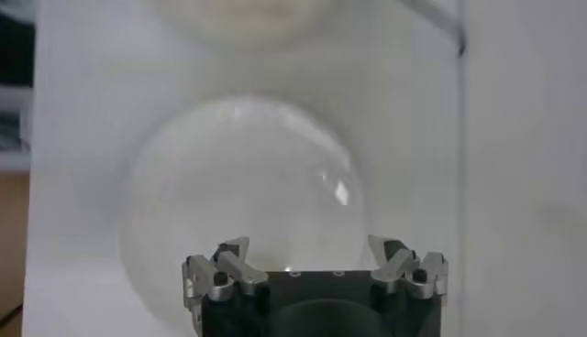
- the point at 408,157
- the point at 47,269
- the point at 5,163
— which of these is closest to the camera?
the point at 47,269

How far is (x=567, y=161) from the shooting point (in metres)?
0.491

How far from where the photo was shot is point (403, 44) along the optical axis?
466 mm

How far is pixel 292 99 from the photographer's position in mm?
423

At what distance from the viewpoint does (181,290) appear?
1.219 ft

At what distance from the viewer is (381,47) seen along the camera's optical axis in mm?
457

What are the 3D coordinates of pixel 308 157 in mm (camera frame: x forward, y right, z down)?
(412, 17, -22)

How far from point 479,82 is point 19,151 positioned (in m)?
1.056

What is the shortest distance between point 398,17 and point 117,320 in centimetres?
57.1

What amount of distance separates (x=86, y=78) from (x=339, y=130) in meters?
0.333

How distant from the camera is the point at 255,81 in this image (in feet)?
1.354

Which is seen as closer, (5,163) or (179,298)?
(179,298)

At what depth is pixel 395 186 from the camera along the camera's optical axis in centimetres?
45.1

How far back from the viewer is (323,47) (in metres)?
0.437

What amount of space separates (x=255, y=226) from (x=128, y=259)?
0.156m

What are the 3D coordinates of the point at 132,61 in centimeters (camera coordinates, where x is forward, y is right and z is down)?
(38.1, -20.8, -14.3)

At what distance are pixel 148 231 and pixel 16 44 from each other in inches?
28.33

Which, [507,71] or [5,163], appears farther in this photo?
[5,163]

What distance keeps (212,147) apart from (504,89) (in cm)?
45.9

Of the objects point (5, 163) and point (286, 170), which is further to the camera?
point (5, 163)

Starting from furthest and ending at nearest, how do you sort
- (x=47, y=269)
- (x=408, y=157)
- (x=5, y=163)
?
(x=5, y=163) → (x=408, y=157) → (x=47, y=269)

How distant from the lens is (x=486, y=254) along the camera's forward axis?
0.463 meters

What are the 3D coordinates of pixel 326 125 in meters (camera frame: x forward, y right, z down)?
(0.431, 0.044, -0.069)
